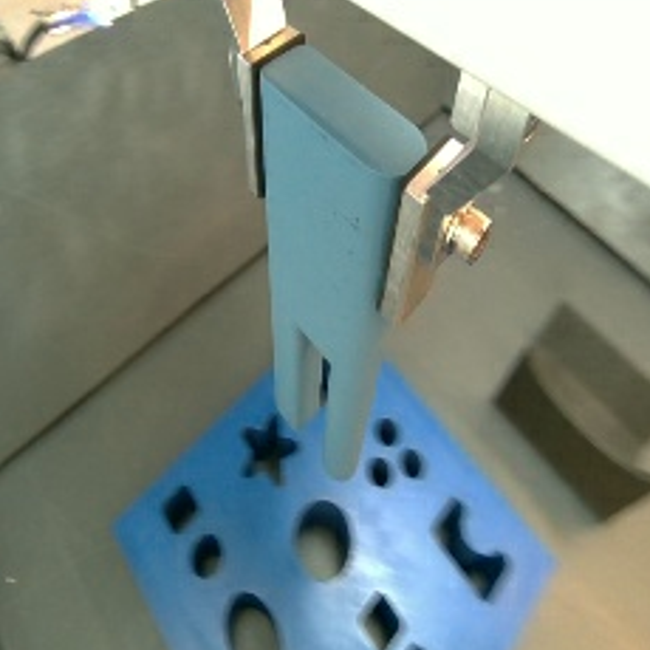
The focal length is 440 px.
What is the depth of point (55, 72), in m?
0.345
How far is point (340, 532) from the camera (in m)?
0.349
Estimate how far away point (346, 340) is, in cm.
16.1
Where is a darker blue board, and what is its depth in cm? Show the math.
Position in the image: (450, 575)
Endpoints: (120, 522), (521, 522)
Size in the image = 521 − 120 = 401 px
Real size ≈ 29.3 cm
Depth = focal length × real size ÷ size in the image = 440 × 29.3 ÷ 401 = 32.1 cm
